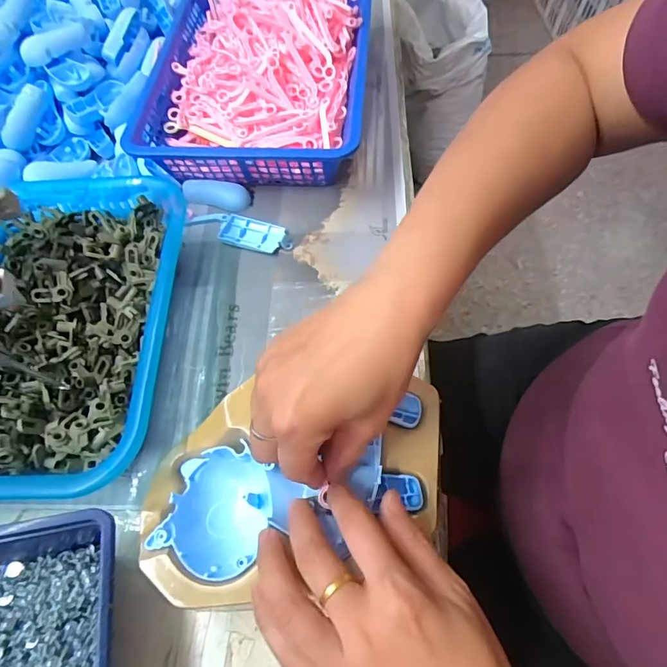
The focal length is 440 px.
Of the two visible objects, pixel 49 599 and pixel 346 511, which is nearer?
pixel 346 511

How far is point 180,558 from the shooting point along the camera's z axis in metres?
0.248

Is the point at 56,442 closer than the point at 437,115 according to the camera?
Yes

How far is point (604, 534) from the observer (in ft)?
0.815

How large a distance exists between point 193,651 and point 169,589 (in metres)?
0.065

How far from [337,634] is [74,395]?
24.0cm

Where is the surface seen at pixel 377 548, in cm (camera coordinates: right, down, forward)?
(2.1, 10.3, 21.0)

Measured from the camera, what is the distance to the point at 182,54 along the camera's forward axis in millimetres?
483

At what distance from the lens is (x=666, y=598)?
0.612 feet

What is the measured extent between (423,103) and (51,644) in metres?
1.259

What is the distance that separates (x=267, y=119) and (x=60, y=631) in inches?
17.07

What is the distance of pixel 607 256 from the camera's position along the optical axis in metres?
1.211

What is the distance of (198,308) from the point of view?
381 millimetres

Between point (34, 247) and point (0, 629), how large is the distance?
26.5cm

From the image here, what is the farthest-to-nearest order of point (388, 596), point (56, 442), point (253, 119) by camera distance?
1. point (253, 119)
2. point (56, 442)
3. point (388, 596)

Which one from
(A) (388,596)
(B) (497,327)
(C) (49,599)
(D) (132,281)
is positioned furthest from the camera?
(B) (497,327)

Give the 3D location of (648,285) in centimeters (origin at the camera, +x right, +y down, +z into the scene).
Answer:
(83.7, -12.7, 116.2)

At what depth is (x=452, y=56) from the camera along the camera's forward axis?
99.9 cm

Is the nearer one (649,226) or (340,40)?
(340,40)

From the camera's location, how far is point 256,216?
42.0 cm

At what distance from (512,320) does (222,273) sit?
94.4 centimetres

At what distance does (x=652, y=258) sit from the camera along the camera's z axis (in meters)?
1.197

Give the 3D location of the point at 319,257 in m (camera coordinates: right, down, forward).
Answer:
(-0.012, -0.068, 0.395)
